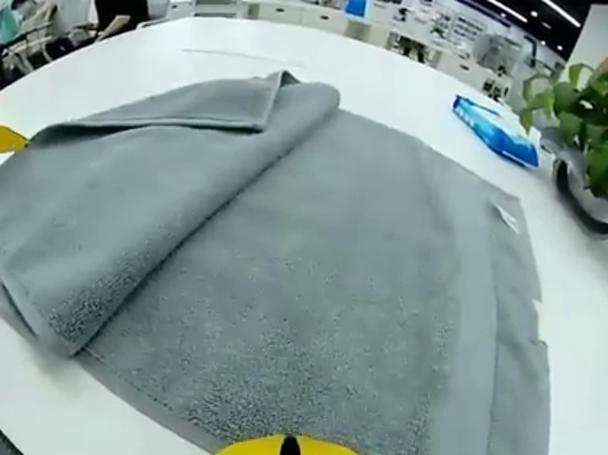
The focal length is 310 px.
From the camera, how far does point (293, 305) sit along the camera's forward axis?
0.148 meters

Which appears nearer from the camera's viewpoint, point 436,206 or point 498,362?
point 498,362

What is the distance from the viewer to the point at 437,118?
0.435m

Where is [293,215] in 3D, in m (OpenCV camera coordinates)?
(-0.006, -0.008, 0.195)

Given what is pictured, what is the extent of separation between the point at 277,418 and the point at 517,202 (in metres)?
0.359

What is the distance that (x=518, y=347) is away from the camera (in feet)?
0.520

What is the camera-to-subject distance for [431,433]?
110 mm

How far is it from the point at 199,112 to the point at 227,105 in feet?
0.086

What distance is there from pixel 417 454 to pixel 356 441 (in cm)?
3.2

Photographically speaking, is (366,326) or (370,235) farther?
(370,235)

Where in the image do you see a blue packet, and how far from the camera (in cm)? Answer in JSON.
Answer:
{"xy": [495, 123], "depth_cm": 42.4}

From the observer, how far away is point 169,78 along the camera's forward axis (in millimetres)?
363

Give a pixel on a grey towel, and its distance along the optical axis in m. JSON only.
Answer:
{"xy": [315, 258], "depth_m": 0.172}

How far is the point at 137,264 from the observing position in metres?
0.137

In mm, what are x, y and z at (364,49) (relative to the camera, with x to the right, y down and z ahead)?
(177, -519, 764)

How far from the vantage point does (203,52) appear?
48.7 centimetres

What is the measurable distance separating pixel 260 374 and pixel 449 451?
0.328 ft

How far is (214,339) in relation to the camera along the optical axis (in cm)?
12.6

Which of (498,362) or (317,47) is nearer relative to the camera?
(498,362)
